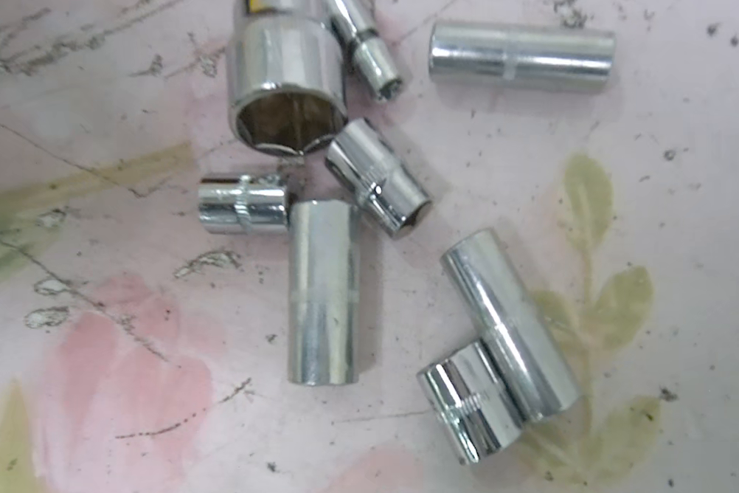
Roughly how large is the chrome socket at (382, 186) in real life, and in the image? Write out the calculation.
Real size: about 3.0 cm
Opposite edges: (339, 134), (413, 224)
Size in the image = sqrt((413 - 339)^2 + (224 - 134)^2) = 117 px
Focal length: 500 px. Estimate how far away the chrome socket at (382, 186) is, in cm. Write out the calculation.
Depth = focal length * real size / size in the image = 500 * 3.0 / 117 = 12.8 cm
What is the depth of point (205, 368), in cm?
15.3
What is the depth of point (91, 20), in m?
0.163
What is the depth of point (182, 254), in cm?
15.5
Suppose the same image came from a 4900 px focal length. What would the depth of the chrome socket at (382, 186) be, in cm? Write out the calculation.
Depth = focal length * real size / size in the image = 4900 * 3.0 / 117 = 125.6 cm
